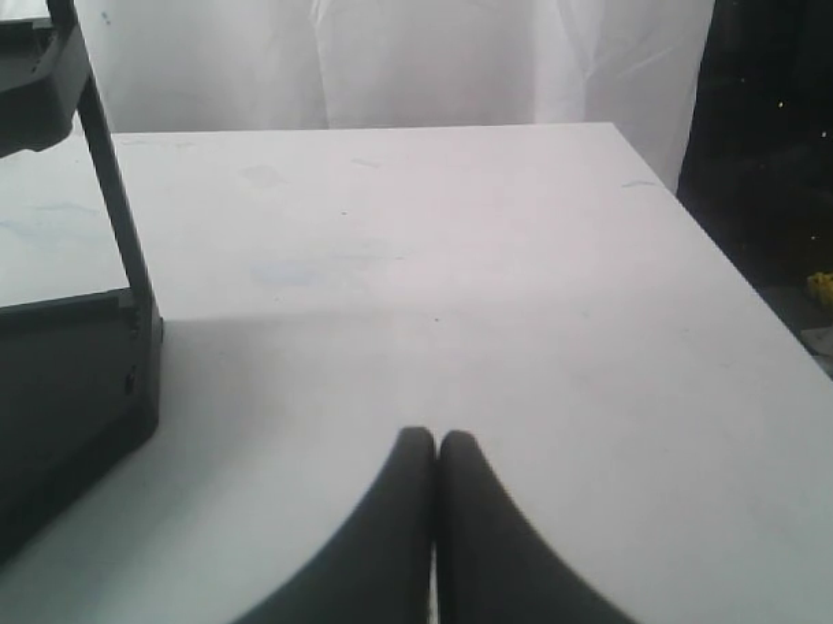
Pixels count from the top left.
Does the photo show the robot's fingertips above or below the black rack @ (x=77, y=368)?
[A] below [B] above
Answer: [A] below
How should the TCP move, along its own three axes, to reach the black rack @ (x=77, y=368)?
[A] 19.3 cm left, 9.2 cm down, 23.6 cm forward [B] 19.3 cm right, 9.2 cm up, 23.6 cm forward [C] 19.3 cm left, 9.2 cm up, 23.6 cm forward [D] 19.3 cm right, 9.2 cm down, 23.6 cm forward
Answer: [A] 19.3 cm left, 9.2 cm down, 23.6 cm forward
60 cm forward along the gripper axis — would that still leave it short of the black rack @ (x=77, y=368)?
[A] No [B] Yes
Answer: [A] No
